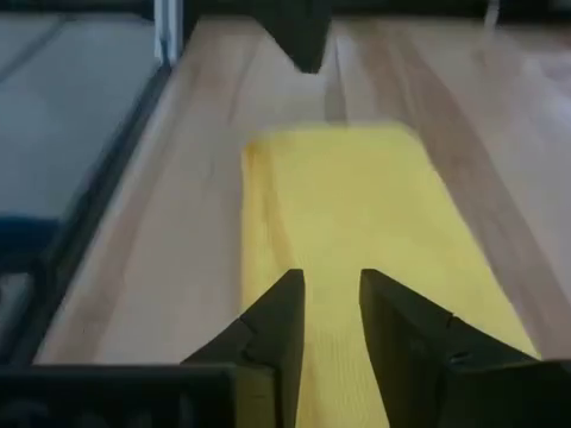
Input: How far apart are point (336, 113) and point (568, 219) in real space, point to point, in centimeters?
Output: 16.0 cm
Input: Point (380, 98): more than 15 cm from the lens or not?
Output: Yep
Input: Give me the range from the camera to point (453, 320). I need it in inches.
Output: 2.8 in
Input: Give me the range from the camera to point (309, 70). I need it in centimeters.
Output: 16.8 cm
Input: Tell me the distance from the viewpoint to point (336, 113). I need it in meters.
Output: 0.283 m
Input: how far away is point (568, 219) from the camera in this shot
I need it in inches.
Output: 8.2 in
